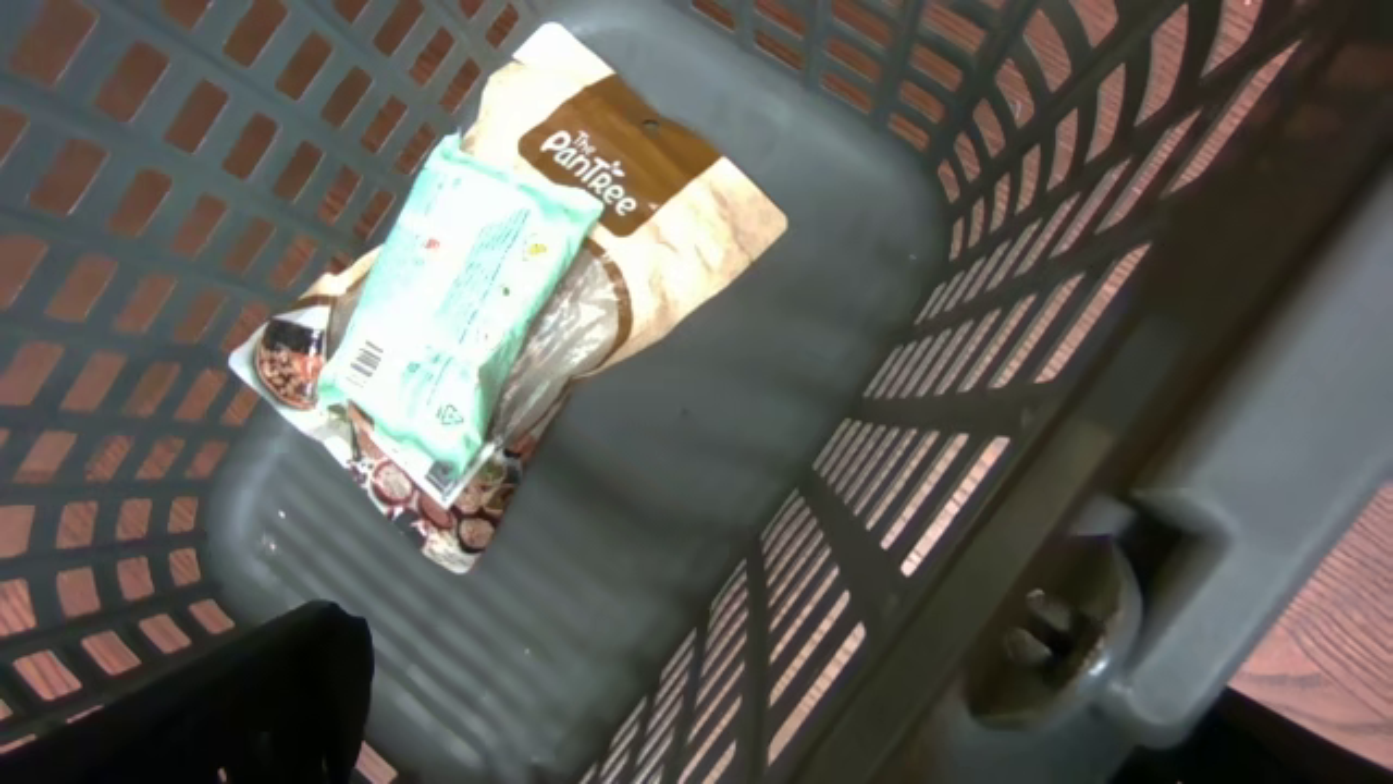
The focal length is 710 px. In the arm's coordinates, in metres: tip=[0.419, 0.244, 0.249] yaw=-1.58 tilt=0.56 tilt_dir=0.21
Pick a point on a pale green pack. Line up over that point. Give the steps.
Pale green pack: pixel (486, 238)
Where the gripper would land: (763, 515)
Offset right in the image ≈ -0.112 m
Offset up in the image ≈ 0.115 m
Image right, in the arm's axes = (cos(yaw), sin(yaw)) = (cos(-1.58), sin(-1.58)) = (-0.009, -1.000)
Image up, in the arm's axes = (-sin(yaw), cos(yaw)) = (1.000, -0.009)
Move = offset right * image right + offset up * image up = -0.112 * (-0.009, -1.000) + 0.115 * (1.000, -0.009) = (0.116, 0.111) m
New position = tip + move = (0.419, 0.244) + (0.116, 0.111) = (0.535, 0.355) m
Distance to move = sqrt(0.116^2 + 0.111^2) = 0.161 m
Lined up already (within 0.02 m)? 0.161 >= 0.02, so no
